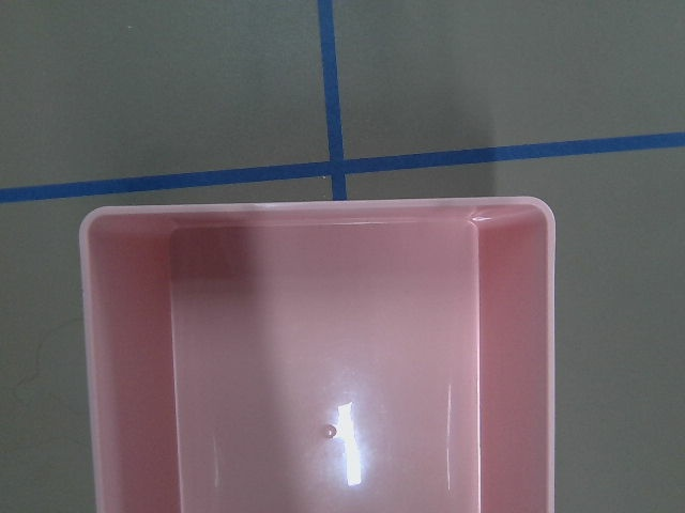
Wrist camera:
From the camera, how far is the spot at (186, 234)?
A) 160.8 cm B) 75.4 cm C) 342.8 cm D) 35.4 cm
D) 35.4 cm
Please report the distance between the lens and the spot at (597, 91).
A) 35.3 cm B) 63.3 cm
A) 35.3 cm
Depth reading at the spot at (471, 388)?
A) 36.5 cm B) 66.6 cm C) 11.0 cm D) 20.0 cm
A) 36.5 cm
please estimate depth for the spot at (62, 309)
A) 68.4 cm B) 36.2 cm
B) 36.2 cm
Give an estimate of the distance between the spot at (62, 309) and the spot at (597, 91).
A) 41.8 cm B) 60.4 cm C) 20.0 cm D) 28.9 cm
A) 41.8 cm
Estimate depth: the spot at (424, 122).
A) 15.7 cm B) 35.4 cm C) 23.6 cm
B) 35.4 cm
